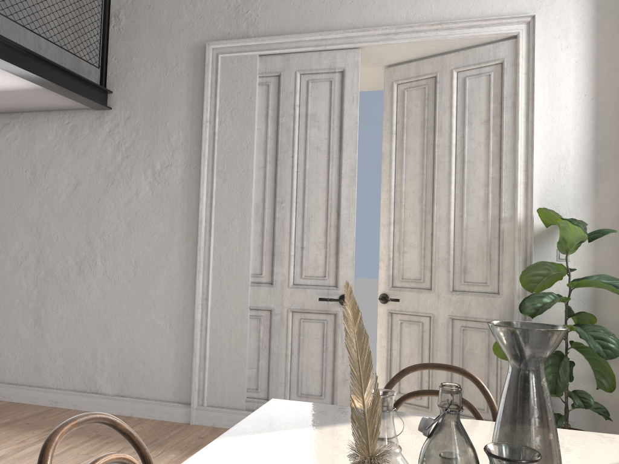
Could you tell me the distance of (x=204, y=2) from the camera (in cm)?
424

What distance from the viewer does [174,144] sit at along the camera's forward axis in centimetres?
424

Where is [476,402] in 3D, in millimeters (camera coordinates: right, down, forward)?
(1137, 1134, 3659)

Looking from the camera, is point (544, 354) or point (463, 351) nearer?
point (544, 354)

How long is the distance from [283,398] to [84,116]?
2821mm

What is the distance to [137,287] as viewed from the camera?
4.26m

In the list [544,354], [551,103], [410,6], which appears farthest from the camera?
[410,6]

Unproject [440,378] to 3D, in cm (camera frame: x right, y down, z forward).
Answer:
(93, 101, 380)

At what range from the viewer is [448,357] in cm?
378

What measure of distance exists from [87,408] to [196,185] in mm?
1990

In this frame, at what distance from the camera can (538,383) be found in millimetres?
799

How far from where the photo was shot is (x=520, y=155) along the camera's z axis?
3539mm

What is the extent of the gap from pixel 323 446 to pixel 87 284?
11.6 ft

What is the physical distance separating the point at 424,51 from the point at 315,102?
2.89 ft

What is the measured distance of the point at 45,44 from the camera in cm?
463

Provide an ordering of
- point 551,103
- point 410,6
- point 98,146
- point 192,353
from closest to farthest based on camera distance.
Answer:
point 551,103 → point 410,6 → point 192,353 → point 98,146

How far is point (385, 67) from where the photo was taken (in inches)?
169

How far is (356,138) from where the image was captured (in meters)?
3.87

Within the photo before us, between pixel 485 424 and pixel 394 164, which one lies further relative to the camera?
pixel 394 164

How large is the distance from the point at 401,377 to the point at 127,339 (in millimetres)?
3019

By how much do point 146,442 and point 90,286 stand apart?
1.42 m

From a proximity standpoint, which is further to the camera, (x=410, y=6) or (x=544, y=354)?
(x=410, y=6)

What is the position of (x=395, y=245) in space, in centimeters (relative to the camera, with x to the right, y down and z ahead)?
(66, 7, 412)
